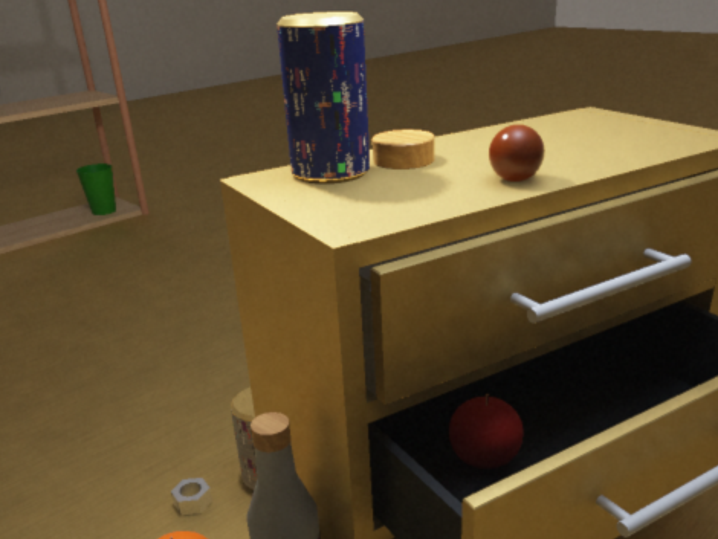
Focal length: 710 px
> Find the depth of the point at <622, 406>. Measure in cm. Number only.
69.3
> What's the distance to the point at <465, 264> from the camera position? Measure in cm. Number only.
49.8
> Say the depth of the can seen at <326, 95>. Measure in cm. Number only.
55.3
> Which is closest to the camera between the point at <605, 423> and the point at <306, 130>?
point at <306, 130>
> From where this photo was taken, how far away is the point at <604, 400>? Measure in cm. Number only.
70.4
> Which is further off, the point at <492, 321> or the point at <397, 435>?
point at <397, 435>
